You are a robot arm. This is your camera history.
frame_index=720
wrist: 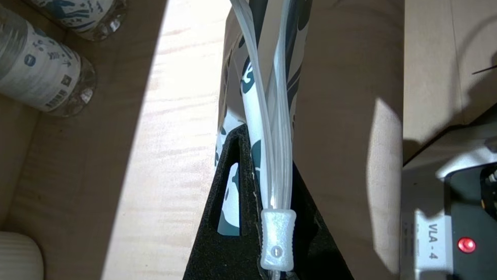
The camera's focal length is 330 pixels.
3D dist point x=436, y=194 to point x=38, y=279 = 643 mm
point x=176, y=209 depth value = 246 mm
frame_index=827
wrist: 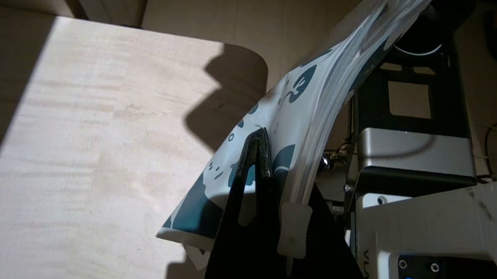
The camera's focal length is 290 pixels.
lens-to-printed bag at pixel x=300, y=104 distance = 93 mm
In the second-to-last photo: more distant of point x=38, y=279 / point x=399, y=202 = Point x=38, y=279
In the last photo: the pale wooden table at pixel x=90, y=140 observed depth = 236 mm
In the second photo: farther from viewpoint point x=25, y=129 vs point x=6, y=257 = Point x=25, y=129
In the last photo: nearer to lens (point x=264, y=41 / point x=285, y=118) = Point x=285, y=118
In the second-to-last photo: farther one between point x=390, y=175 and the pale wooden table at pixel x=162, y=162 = The pale wooden table at pixel x=162, y=162
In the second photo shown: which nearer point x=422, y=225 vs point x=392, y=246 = Point x=422, y=225
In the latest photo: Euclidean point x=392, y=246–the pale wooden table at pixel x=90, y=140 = 283 mm
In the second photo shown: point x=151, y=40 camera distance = 276 mm
